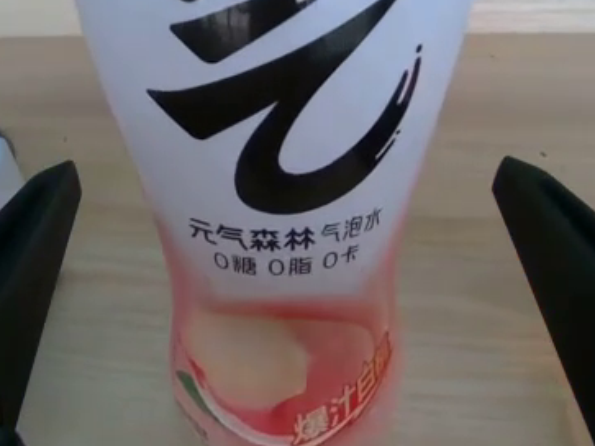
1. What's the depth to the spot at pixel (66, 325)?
approx. 20.7 centimetres
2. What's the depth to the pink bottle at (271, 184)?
approx. 8.1 centimetres
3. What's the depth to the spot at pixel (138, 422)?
approx. 17.7 centimetres
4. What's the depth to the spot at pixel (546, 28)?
approx. 41.4 centimetres
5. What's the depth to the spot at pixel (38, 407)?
approx. 18.1 centimetres
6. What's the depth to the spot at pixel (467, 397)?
approx. 18.7 centimetres
